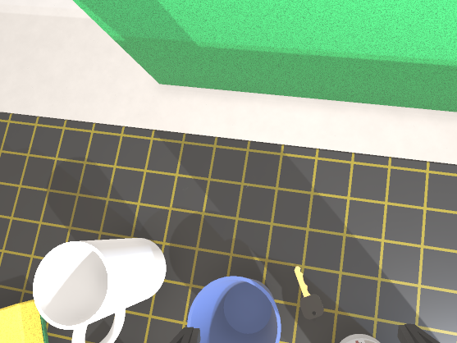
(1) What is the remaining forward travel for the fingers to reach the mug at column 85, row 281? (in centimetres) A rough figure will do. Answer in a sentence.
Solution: Along the tool axis, the mug at column 85, row 281 sits beyond the tool tip by 23 centimetres.
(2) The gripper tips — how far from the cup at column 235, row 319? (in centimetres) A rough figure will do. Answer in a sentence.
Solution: The cup at column 235, row 319 lies roughly 30 centimetres from the fingertips.
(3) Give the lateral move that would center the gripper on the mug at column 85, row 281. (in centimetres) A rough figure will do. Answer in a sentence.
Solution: For the fingers to line up with the mug at column 85, row 281, the hand should shift 19 centimetres left.
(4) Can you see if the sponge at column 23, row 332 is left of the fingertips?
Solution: Yep
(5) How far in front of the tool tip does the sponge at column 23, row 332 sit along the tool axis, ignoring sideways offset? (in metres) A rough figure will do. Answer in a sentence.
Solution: The axial distance from the jaws to the sponge at column 23, row 332 is 0.23 metres.
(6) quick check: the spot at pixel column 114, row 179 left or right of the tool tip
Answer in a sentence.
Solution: The spot at pixel column 114, row 179 is positioned to the gripper's left.
